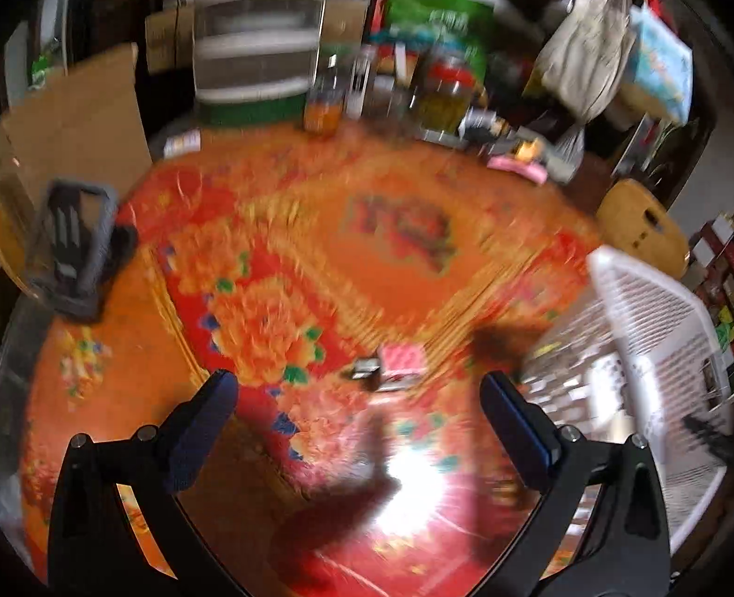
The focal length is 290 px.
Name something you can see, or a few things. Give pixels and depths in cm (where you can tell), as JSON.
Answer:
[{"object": "red floral tablecloth", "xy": [274, 256], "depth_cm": 26.1}, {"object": "basket", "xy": [647, 321]}]

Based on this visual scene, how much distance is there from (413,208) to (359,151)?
153 millimetres

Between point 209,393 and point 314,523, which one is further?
point 314,523

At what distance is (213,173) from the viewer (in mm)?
323

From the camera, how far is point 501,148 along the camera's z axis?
1.471ft

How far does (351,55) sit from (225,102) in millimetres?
242

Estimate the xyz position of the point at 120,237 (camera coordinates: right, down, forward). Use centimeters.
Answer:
(-27.0, -6.4, 22.2)

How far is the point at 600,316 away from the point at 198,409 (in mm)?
201

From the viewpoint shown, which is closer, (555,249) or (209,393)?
(209,393)

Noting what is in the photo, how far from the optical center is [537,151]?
0.493m

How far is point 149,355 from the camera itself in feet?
0.593

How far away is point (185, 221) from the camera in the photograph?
0.267 meters

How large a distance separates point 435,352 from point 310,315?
108 millimetres

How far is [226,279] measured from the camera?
236 mm

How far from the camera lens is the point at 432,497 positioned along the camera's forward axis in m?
0.164

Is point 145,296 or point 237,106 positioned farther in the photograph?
point 237,106

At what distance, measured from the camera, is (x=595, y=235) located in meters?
0.432

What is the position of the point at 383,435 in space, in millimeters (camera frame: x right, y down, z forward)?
(12, 97, 187)
